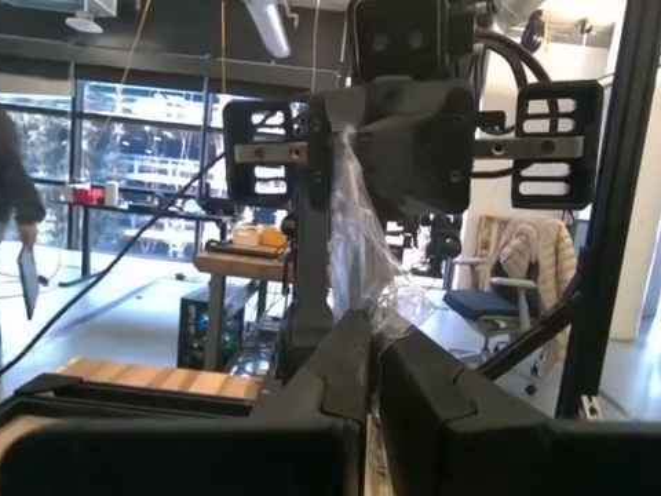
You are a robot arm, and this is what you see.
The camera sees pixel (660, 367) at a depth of 3.34 metres.
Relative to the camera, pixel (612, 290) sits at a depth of 0.54 metres.
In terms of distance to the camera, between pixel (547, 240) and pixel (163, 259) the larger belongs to pixel (163, 259).
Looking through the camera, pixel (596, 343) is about 0.55 metres away.
